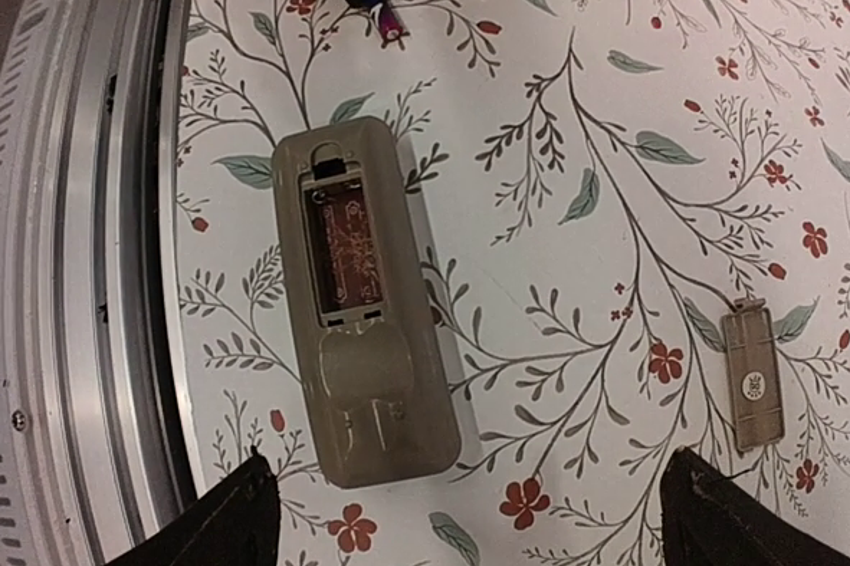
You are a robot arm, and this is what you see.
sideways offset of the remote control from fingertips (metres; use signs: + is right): -0.03
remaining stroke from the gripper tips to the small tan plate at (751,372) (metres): 0.06
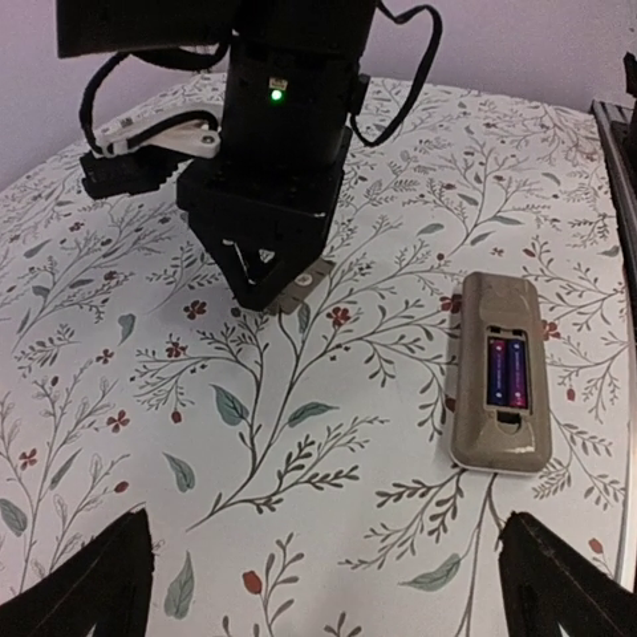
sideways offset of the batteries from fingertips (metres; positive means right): 0.09
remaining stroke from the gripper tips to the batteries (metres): 0.12
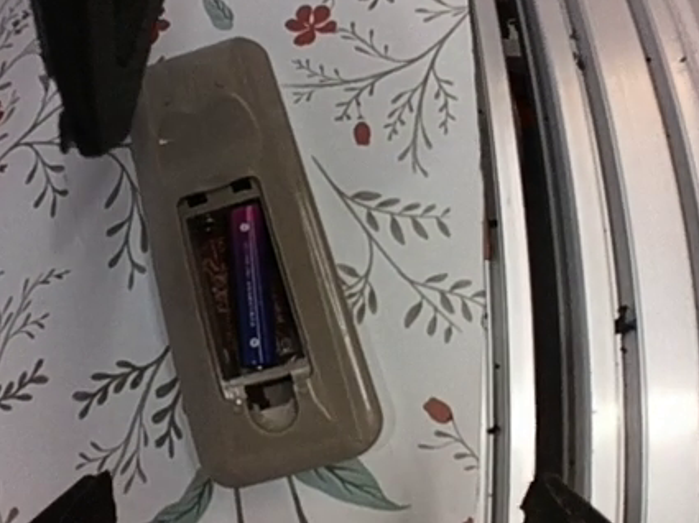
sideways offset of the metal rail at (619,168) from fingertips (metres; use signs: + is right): 0.10
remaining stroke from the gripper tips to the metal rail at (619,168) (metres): 0.10
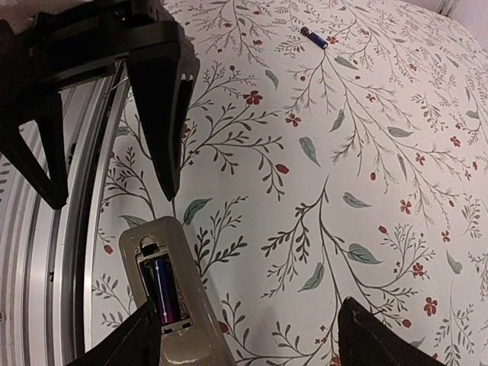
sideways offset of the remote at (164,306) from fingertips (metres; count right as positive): -0.05
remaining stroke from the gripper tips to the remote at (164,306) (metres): 0.04
